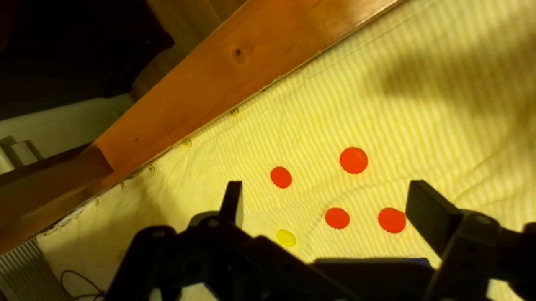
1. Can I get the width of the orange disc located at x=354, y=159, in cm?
3.2 cm.
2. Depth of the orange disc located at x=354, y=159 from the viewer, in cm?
35.7 cm.
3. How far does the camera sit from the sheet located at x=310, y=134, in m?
0.373 m.
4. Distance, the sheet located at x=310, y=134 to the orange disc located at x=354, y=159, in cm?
6.0 cm.
